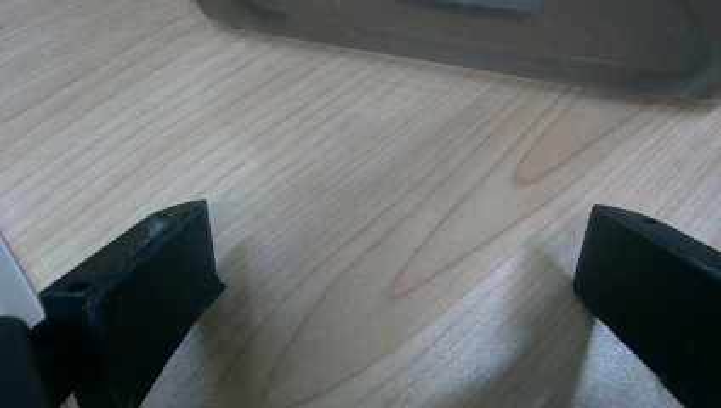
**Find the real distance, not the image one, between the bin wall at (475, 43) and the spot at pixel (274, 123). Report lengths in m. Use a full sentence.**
The bin wall at (475, 43) and the spot at pixel (274, 123) sit about 0.072 m from each other.

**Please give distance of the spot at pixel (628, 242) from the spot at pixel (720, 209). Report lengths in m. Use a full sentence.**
Going straight from the spot at pixel (628, 242) to the spot at pixel (720, 209) covers 0.066 m.

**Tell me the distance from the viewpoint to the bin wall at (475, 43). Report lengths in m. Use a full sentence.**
The camera sees the bin wall at (475, 43) at a depth of 0.123 m.

